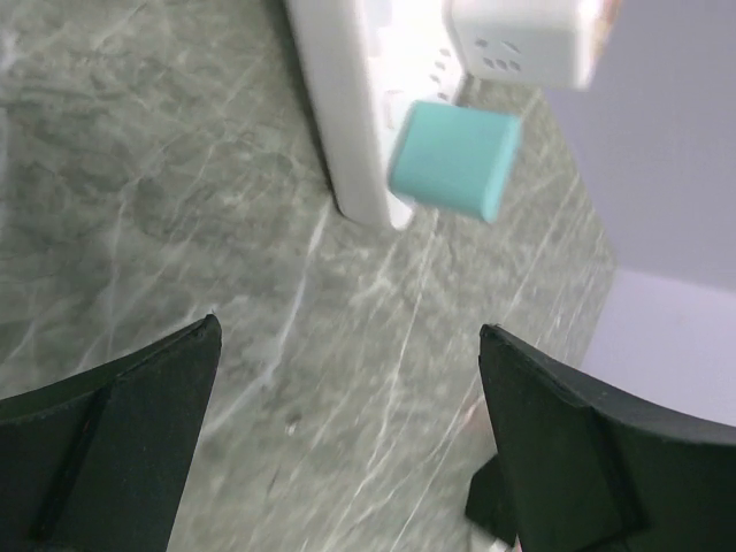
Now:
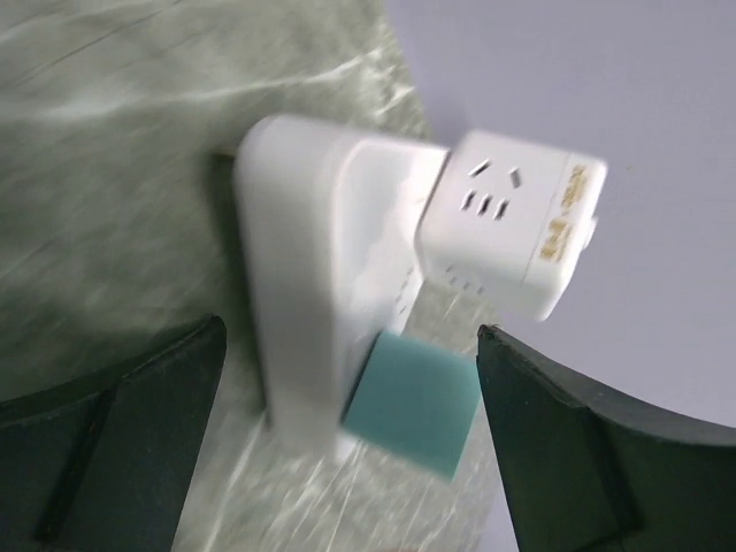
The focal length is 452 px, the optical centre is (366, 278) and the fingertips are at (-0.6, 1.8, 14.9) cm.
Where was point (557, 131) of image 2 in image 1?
out of view
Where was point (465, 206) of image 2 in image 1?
out of view
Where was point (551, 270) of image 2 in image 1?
[568, 4]
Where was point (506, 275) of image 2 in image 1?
[528, 24]
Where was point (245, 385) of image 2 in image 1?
[311, 165]
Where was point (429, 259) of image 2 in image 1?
[462, 36]
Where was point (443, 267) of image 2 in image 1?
[473, 40]
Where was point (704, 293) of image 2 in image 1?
out of view
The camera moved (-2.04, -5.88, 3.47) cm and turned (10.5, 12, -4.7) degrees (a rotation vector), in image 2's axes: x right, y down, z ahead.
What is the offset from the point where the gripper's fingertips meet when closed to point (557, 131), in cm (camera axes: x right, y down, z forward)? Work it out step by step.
In image 1: out of view, so can't triangulate
Estimated depth ≈ 21.4 cm
Right of the camera = (x - centre x) * depth / focal length = (557 - 366) * 21.4 / 452 = 9.0 cm
Down from the camera = (y - centre y) * depth / focal length = (131 - 278) * 21.4 / 452 = -7.0 cm
From the fingertips = (right, down, depth) - fingertips = (9.0, -7.0, 21.4) - (-0.6, 1.8, 14.9) = (9.6, -8.8, 6.5) cm
Is that point where the fingertips would close? no
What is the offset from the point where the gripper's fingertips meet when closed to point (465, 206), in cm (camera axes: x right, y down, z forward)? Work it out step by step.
In image 1: out of view, so can't triangulate
Estimated depth ≈ 17.1 cm
Right of the camera = (x - centre x) * depth / focal length = (465 - 366) * 17.1 / 452 = 3.7 cm
Down from the camera = (y - centre y) * depth / focal length = (206 - 278) * 17.1 / 452 = -2.7 cm
From the fingertips = (right, down, depth) - fingertips = (3.7, -2.7, 17.1) - (-0.6, 1.8, 14.9) = (4.3, -4.5, 2.2) cm
Is that point where the fingertips would close? no
